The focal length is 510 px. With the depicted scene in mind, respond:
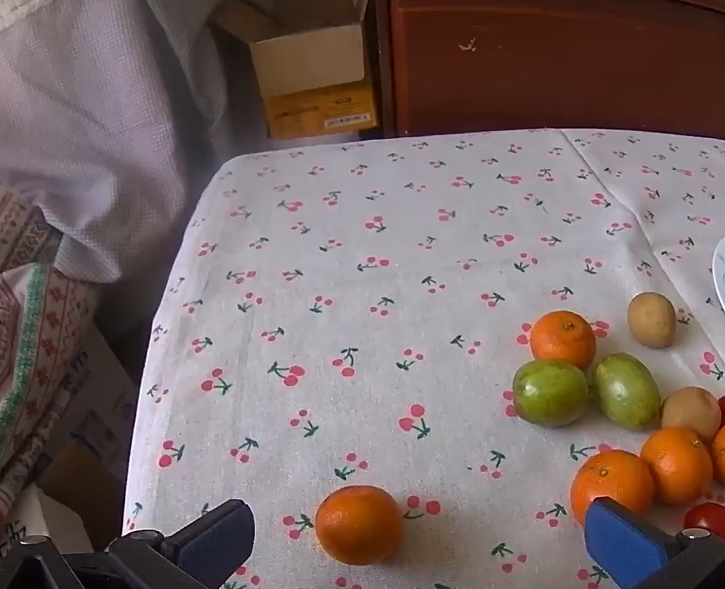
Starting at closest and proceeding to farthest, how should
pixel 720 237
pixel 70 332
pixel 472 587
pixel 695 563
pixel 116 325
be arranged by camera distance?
pixel 695 563 → pixel 472 587 → pixel 720 237 → pixel 70 332 → pixel 116 325

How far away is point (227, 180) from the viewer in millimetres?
391

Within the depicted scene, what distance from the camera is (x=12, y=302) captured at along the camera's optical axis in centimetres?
40.7

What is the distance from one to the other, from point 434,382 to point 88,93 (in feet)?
1.50

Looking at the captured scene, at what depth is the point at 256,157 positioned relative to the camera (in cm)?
41.6

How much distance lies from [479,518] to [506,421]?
0.159 ft

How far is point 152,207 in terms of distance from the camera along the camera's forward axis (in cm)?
48.9

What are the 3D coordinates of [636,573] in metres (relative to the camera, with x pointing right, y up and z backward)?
(0.060, -0.060, -0.088)

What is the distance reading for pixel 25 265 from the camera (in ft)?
1.47

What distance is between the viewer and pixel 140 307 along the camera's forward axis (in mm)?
552

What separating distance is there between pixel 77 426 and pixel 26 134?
322mm

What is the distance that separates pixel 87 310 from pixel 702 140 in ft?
2.04

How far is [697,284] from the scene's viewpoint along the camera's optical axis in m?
0.26

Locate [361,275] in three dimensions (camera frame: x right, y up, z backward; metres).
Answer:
(-0.001, 0.011, -0.289)

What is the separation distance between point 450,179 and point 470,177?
0.048 ft

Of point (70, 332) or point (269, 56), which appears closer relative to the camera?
point (70, 332)

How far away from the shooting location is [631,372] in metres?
0.19

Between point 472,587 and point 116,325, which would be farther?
point 116,325

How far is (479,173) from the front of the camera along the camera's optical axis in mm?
366

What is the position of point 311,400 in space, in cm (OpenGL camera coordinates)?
(-2.4, -4.8, -22.9)

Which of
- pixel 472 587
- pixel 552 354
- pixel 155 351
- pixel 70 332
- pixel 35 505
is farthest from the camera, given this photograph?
pixel 70 332

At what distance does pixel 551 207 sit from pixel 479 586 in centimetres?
25.3

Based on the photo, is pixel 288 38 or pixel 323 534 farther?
pixel 288 38
